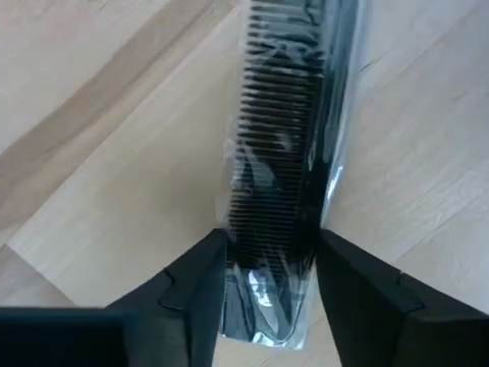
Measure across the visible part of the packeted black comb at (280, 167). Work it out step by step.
Actual span ≈ 2.6 cm
Edge pixels: (234, 161), (329, 175)
Apparent span = sqrt((329 - 234)^2 + (175 - 161)^2) = 96 px
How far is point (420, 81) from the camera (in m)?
0.09
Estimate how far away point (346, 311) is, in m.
0.08
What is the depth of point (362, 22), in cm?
8.2
